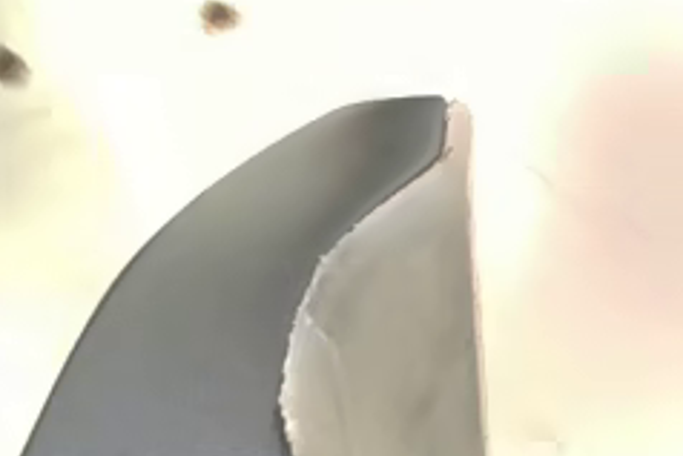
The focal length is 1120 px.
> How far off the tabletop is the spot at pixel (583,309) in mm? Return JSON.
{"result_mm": 0}
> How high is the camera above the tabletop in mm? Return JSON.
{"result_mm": 221}
